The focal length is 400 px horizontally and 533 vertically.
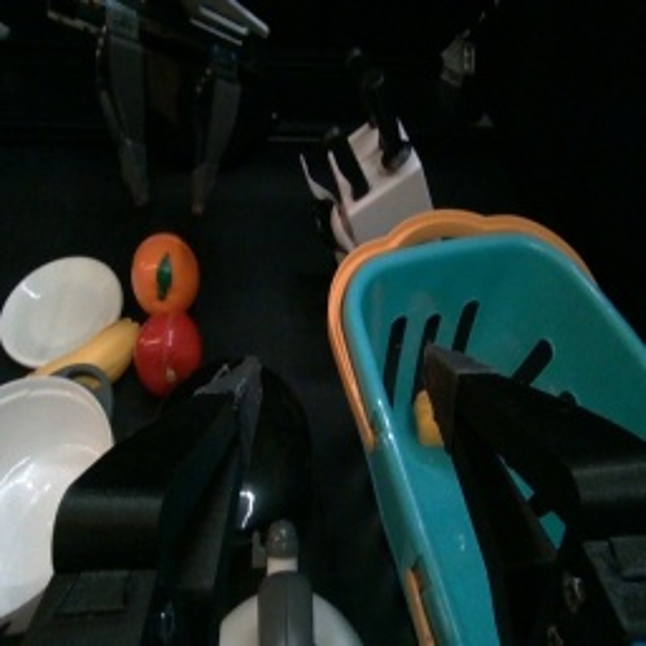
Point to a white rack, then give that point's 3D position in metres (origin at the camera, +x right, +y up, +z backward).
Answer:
(382, 165), at (0.046, 0.093, -0.316)

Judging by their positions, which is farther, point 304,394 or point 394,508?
point 304,394

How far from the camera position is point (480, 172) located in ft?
1.879

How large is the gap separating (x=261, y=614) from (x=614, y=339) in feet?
0.809

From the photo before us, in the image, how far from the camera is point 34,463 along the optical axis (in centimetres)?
28.8

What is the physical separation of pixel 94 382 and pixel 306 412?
0.545ft

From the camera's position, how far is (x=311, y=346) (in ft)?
1.255

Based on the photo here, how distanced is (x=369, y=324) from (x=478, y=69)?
519mm

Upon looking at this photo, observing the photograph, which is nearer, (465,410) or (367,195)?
(465,410)

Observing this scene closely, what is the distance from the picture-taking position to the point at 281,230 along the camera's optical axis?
0.461 m

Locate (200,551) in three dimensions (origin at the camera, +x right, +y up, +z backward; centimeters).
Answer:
(-3.3, -4.6, -10.4)

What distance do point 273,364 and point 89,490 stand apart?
11.60 inches

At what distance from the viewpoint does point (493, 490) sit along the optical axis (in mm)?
112

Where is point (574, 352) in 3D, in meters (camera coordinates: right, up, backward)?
(0.178, -0.017, -0.280)

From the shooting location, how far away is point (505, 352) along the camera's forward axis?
1.057ft

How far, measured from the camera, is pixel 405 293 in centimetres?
28.4

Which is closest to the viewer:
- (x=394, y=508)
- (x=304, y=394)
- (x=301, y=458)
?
(x=394, y=508)

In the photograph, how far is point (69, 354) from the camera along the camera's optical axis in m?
0.313
